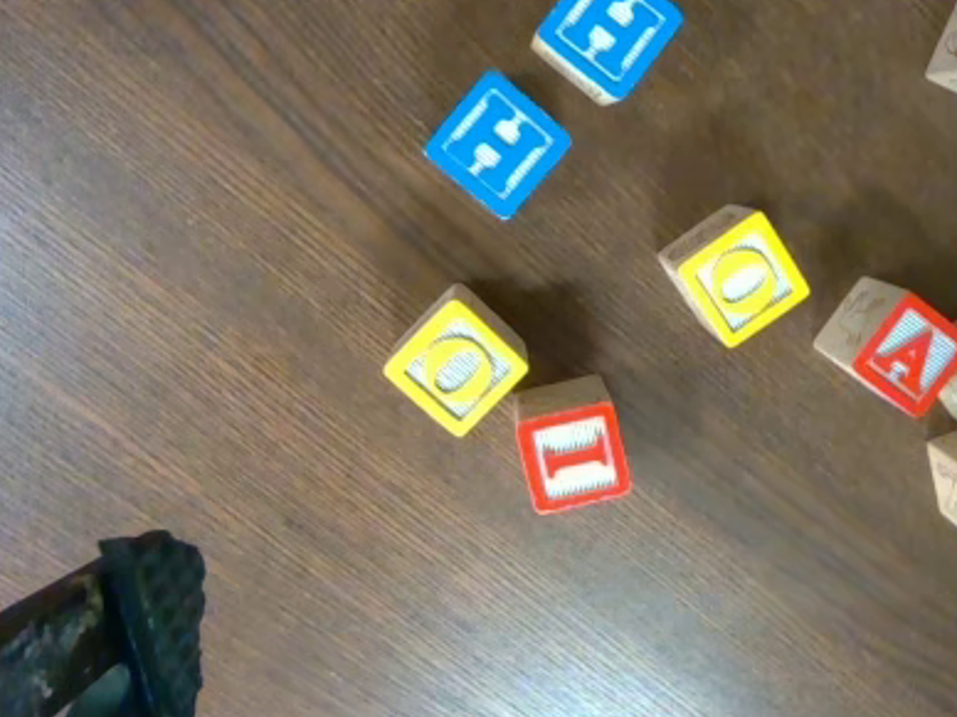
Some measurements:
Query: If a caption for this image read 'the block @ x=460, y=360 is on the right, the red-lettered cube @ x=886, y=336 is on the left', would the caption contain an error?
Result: yes
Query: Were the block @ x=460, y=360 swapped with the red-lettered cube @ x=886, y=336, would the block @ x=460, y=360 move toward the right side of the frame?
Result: yes
